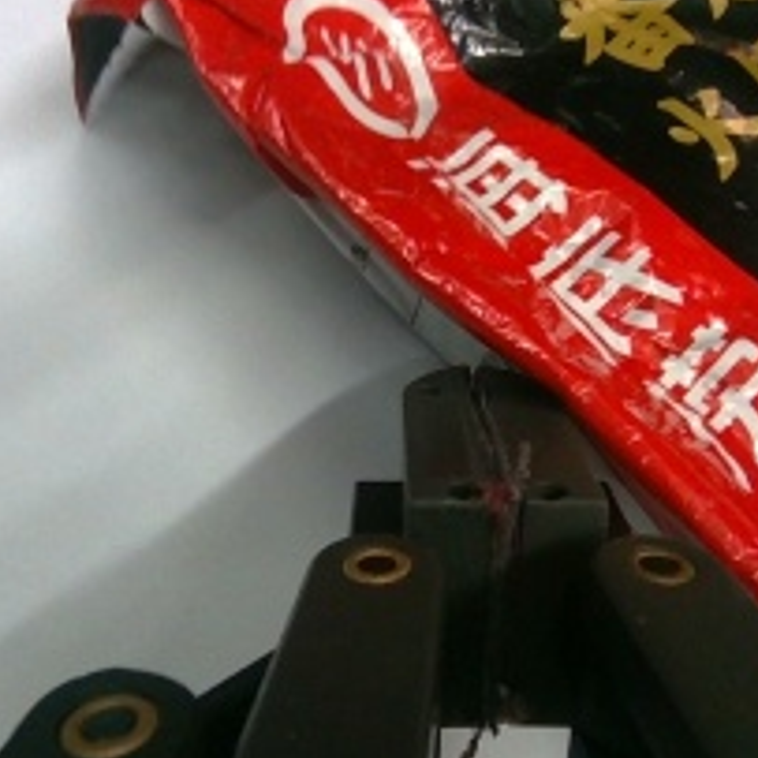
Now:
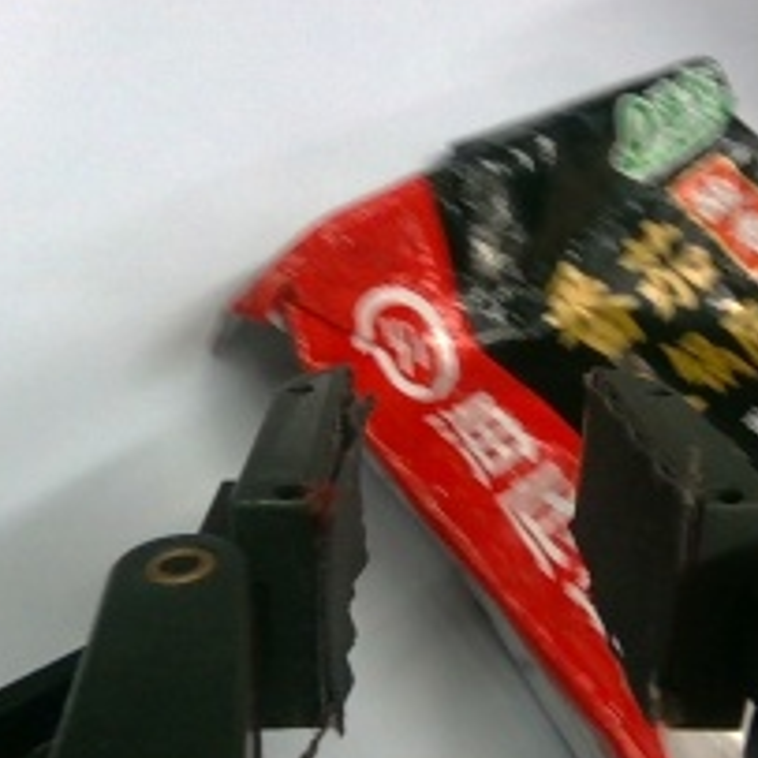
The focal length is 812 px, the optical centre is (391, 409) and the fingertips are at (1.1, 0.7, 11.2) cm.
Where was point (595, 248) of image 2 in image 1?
out of view
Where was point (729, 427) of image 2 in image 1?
out of view
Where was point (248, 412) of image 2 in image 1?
[156, 196]
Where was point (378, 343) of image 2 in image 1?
[320, 56]
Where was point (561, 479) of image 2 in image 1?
[613, 239]
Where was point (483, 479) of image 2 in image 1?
[498, 241]
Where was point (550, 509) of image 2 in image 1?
[601, 280]
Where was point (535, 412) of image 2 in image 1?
[563, 153]
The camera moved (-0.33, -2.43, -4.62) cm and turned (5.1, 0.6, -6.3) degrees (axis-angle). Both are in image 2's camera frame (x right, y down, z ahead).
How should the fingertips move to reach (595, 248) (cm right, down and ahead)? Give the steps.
Match in image 1: out of view, so can't triangulate
Depth by eye ~ 18.1 cm
Right of the camera = (x - centre x) * depth / focal length = (595 - 391) * 18.1 / 812 = 4.5 cm
Down from the camera = (y - centre y) * depth / focal length = (248 - 409) * 18.1 / 812 = -3.6 cm
Offset = (right, down, depth) - fingertips = (4.5, -3.6, 18.1) - (1.1, 0.7, 11.2) = (3.4, -4.3, 6.9) cm
Would closing now pinch that exact spot? no
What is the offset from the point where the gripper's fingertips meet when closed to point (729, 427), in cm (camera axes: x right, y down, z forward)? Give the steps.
Match in image 1: out of view, so can't triangulate
Depth by eye ~ 16.7 cm
Right of the camera = (x - centre x) * depth / focal length = (729 - 391) * 16.7 / 812 = 7.0 cm
Down from the camera = (y - centre y) * depth / focal length = (427 - 409) * 16.7 / 812 = 0.4 cm
Offset = (right, down, depth) - fingertips = (7.0, 0.4, 16.7) - (1.1, 0.7, 11.2) = (5.9, -0.3, 5.5) cm
Would closing now pinch that exact spot? no
